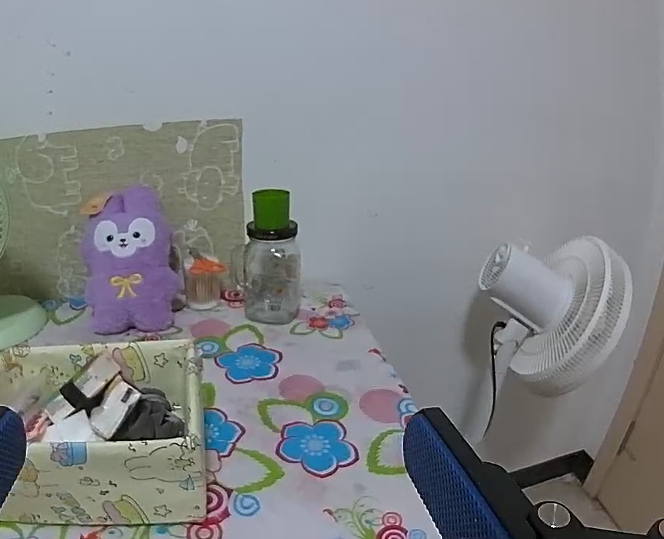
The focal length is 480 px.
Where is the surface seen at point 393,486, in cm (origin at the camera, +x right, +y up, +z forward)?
(6.4, -19.5, 41.0)

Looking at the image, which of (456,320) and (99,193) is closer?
(99,193)

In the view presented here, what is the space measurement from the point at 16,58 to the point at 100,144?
0.664ft

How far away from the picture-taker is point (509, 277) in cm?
75.1

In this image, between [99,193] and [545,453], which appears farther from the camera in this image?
[545,453]

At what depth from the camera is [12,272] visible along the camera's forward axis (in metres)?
0.69

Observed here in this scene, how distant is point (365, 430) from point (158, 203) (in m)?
0.48

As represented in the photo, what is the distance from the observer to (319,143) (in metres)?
0.76

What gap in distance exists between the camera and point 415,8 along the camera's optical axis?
722mm

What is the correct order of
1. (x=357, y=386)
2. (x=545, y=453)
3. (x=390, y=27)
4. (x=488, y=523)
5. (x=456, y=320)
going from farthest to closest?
1. (x=545, y=453)
2. (x=456, y=320)
3. (x=390, y=27)
4. (x=357, y=386)
5. (x=488, y=523)

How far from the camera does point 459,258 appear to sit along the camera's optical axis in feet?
2.98

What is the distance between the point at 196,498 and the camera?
0.33 metres

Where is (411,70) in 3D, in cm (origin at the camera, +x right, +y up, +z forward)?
(14.7, 32.8, 75.9)

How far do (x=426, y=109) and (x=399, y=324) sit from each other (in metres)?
0.40

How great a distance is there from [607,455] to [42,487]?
1.45 metres

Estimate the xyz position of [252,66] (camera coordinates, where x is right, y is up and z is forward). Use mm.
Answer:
(-111, 312, 690)

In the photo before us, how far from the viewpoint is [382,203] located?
0.83m

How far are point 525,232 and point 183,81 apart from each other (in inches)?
27.61

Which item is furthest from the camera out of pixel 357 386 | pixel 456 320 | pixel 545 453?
pixel 545 453

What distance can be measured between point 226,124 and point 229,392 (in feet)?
1.35

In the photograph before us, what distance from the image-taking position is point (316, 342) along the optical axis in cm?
64.9

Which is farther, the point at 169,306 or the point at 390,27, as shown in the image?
the point at 390,27

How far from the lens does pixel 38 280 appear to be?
2.324 feet
